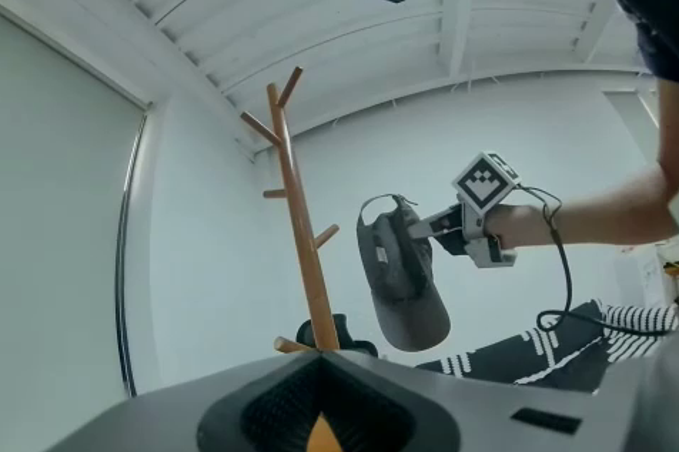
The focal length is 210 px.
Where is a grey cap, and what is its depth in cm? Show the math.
Position in the image: (392, 285)
Edge pixels: (368, 281), (431, 266)
Size in the image = √((431 - 368)² + (281 - 266)²) = 65 px
Actual size ≈ 12.3 cm
Depth = focal length × actual size / size in the image = 210 × 12.3 / 65 = 39.7 cm
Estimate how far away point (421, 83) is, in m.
1.515
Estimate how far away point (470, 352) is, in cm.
114.2
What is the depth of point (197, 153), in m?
1.231
